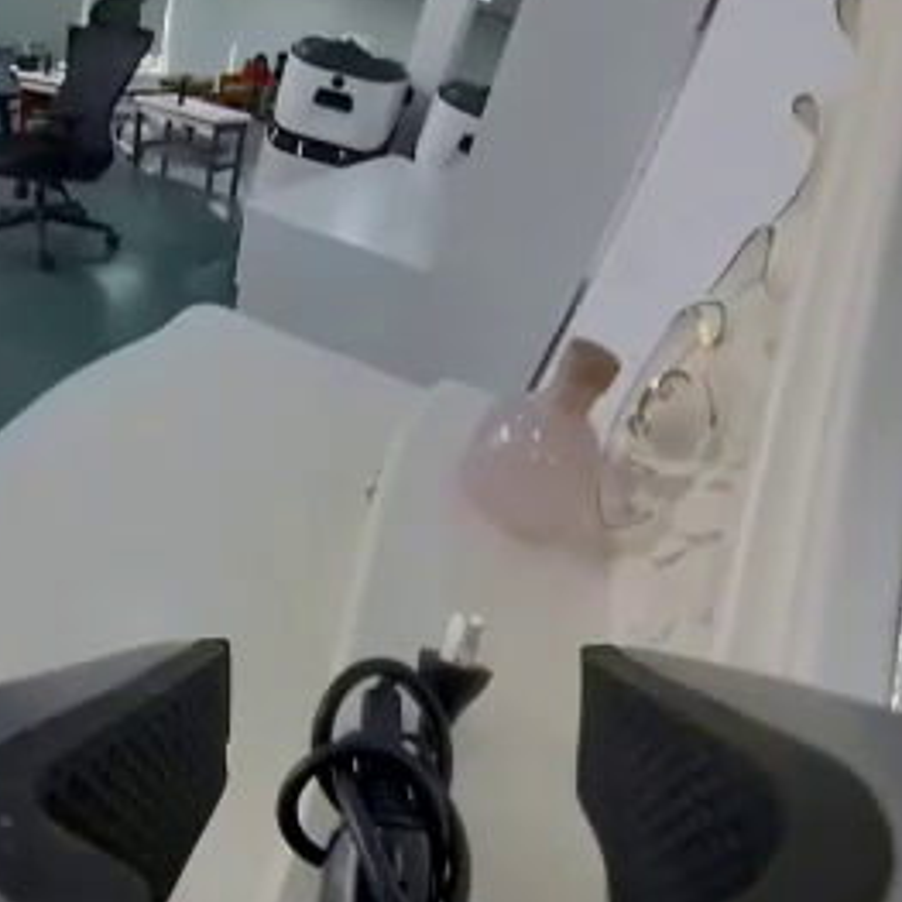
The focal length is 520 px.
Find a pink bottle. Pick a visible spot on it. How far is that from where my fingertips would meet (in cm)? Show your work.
Where the fingertips would meet: at (365, 642), depth ≈ 10.7 cm
Pink bottle: at (533, 454), depth ≈ 28.1 cm
Forward = object depth - fingertip depth = 28.1 - 10.7 = 17.4 cm
Right of the fingertips ≈ 8.2 cm
Down from the fingertips ≈ -2.2 cm
Straight-line distance = √(forward² + right² + down²) = √(17.4² + 8.2² + (-2.2)²) = 19.4 cm
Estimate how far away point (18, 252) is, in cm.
206.3
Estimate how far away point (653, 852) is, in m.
0.060
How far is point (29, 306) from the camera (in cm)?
178.1
